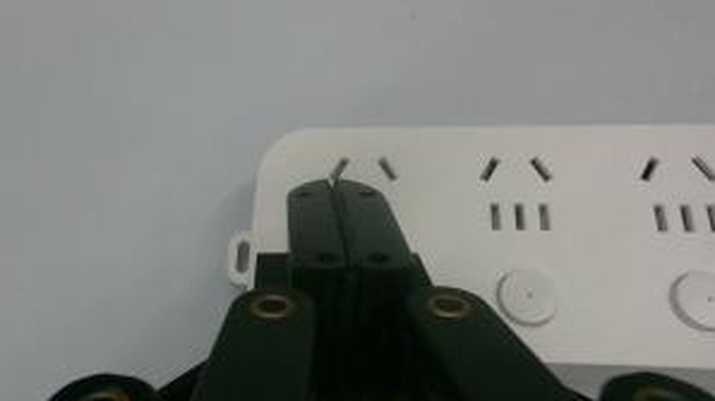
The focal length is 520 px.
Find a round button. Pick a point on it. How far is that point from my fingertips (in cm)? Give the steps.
Where the fingertips would meet: pixel (318, 227), depth ~ 10.8 cm
Round button: pixel (526, 291), depth ~ 13.2 cm
Forward = object depth - fingertip depth = 13.2 - 10.8 = 2.4 cm
Right of the fingertips ~ 5.4 cm
Down from the fingertips ~ 1.5 cm
Distance = sqrt(forward**2 + right**2 + down**2) = sqrt(2.4**2 + 5.4**2 + 1.5**2) = 6.1 cm
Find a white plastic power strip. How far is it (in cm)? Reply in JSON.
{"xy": [617, 231], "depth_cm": 13.6}
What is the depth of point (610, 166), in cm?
14.2
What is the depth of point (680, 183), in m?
0.138
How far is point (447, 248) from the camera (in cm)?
13.9
